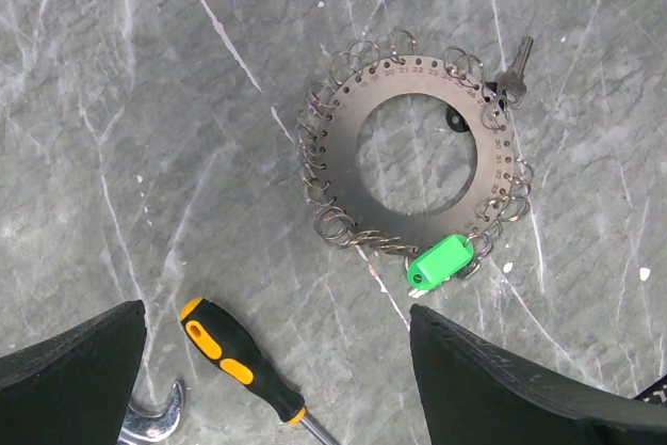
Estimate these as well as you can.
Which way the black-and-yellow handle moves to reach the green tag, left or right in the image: right.
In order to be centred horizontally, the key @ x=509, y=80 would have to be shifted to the left.
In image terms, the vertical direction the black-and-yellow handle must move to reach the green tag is up.
